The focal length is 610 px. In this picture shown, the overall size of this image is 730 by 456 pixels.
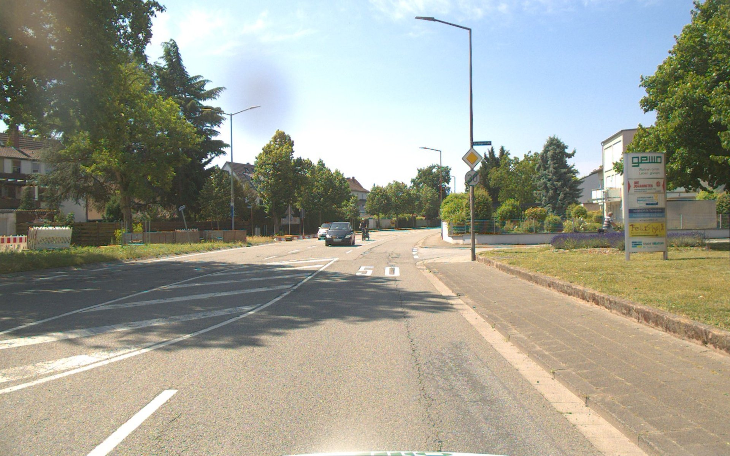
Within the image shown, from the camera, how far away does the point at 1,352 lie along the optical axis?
730 centimetres

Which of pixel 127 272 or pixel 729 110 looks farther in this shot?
pixel 127 272

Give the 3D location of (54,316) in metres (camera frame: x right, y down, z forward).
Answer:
(-5.26, 1.47, 10.21)

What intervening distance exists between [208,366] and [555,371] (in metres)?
3.74

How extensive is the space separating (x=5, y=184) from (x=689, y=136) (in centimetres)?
6084

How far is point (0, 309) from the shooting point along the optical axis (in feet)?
36.5

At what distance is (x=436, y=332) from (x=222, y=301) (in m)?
5.28

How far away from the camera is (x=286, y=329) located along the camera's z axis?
30.1ft

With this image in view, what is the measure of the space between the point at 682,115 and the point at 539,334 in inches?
612

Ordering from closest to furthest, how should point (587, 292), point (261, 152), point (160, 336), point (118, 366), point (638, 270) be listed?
point (118, 366)
point (160, 336)
point (587, 292)
point (638, 270)
point (261, 152)

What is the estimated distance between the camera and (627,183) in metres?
17.5

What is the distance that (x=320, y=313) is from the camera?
1085 centimetres

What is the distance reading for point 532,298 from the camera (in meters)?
12.0

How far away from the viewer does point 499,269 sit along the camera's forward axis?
19003 mm

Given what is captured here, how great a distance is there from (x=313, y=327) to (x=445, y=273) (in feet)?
34.9

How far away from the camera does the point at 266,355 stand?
7.26 m

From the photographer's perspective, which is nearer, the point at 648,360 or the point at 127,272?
the point at 648,360

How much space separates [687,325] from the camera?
7.36m

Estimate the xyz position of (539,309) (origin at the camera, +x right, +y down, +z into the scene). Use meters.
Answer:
(2.89, 1.39, 10.50)

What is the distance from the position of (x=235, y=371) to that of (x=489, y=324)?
15.9ft

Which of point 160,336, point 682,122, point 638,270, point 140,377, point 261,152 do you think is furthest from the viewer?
point 261,152

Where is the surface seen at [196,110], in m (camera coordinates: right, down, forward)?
(-16.70, -10.42, 58.68)

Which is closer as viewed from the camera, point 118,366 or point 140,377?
point 140,377
